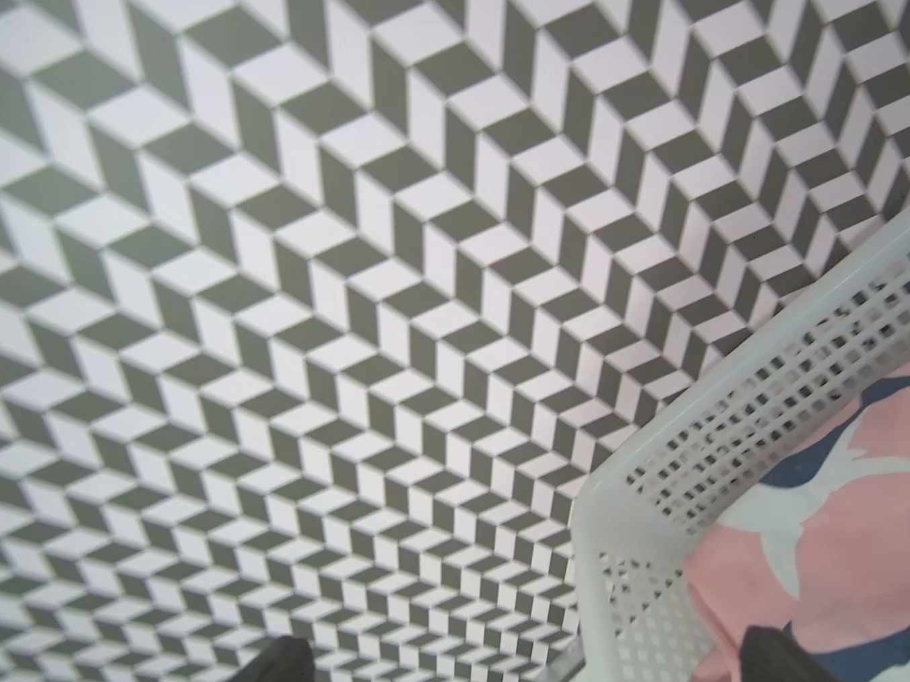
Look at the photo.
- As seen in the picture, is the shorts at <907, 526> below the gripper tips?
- No.
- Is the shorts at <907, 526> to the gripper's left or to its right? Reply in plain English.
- That's right.
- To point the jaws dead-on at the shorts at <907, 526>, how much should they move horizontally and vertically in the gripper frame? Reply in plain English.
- Move 18.5 cm right and 5.3 cm down.
